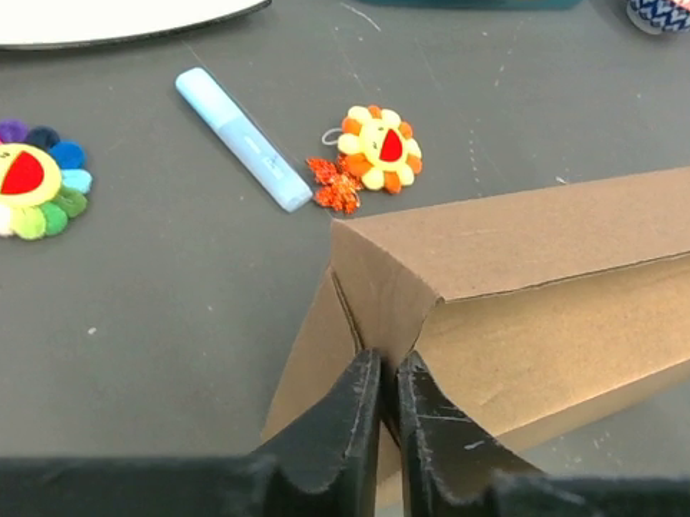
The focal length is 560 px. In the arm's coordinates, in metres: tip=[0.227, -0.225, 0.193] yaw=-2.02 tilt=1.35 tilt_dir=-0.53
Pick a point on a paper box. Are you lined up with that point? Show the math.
Paper box: pixel (553, 305)
Going straight down, the gripper lands at: (387, 363)
Gap right in the image ≈ 0.063 m
Gap up in the image ≈ 0.033 m
Image right, in the arm's axes = (cos(yaw), sin(yaw)) = (cos(-2.02), sin(-2.02)) = (-0.434, -0.901)
Image up, in the arm's axes = (-sin(yaw), cos(yaw)) = (0.901, -0.434)
Move = gap right × image right + gap up × image up = 0.063 × (-0.434, -0.901) + 0.033 × (0.901, -0.434) = (0.002, -0.071) m
Goal = tip + move = (0.227, -0.225) + (0.002, -0.071) = (0.229, -0.296) m
Distance to move = √(0.002² + (-0.071)²) = 0.071 m
Lined up (within 0.02 m)? 0.071 ≥ 0.02, so no
